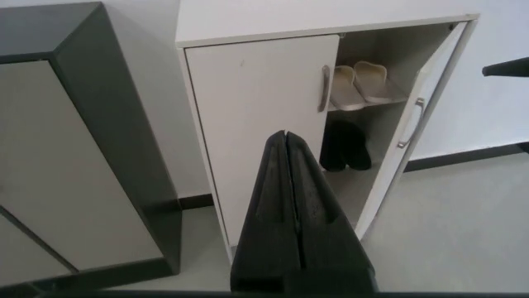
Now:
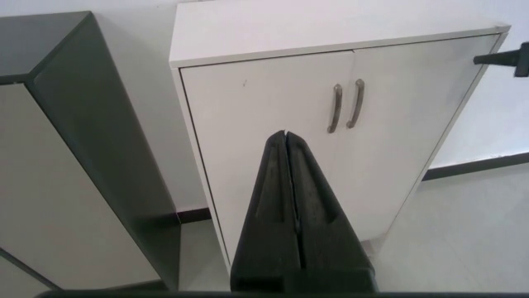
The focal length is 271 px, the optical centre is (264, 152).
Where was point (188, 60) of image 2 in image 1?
[192, 41]
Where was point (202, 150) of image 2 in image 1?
[203, 126]
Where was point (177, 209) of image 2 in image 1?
[178, 196]
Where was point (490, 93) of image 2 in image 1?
[474, 84]
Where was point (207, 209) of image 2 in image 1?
[209, 194]
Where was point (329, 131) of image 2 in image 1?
[319, 110]
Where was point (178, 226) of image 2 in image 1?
[180, 212]
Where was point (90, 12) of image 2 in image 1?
[101, 3]
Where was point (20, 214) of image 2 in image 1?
[37, 187]
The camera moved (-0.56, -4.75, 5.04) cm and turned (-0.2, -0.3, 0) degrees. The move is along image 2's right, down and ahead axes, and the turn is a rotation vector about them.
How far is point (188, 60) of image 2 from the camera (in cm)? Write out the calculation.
In image 1: (192, 41)
Lens distortion: small
Corrected for the turn = (192, 41) rotated by (0.2, 0.3, 0) degrees = (193, 40)
Shift in y = 40 - 60 = -20 px
Pixels from centre = 40 - 152 = -112 px
Depth = (focal length · move down - pixels from centre · move ahead) / shift = (271 · (-4.75) - (-112) · 5.04) / (-20) = (-1287.25 - (-564.48)) / (-20) = -722.77 / (-20) = 36.1 cm
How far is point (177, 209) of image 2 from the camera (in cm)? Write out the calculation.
In image 1: (178, 196)
Lens distortion: small
Corrected for the turn = (178, 196) rotated by (0.2, 0.3, 0) degrees = (180, 195)
Shift in y = 195 - 209 = -14 px
Pixels from centre = 195 - 152 = 43 px
Depth = (focal length · move down - pixels from centre · move ahead) / shift = (271 · (-4.75) - 43 · 5.04) / (-14) = (-1287.25 - 216.72) / (-14) = -1503.97 / (-14) = 107.4 cm
